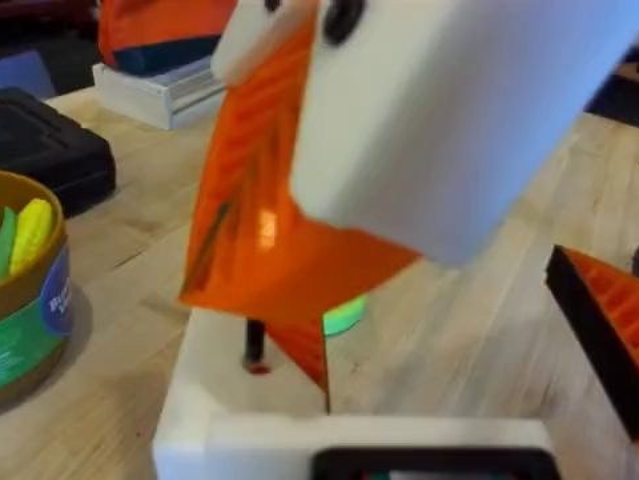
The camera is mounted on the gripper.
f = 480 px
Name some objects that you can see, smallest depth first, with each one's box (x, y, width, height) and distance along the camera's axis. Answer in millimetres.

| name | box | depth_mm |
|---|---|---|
| toy corn | [9, 199, 44, 76] | 287 |
| orange bag | [99, 0, 138, 76] | 567 |
| white box | [92, 57, 133, 72] | 589 |

